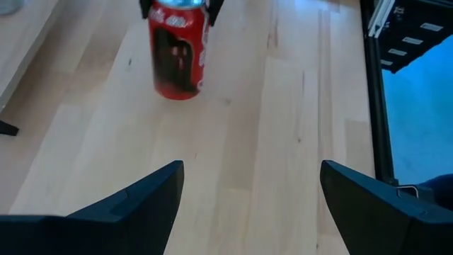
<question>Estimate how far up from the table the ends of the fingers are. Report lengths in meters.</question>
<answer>0.205 m.</answer>
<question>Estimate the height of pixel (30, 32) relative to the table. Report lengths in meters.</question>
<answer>0.044 m.</answer>
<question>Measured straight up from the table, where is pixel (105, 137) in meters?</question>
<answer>0.000 m.</answer>
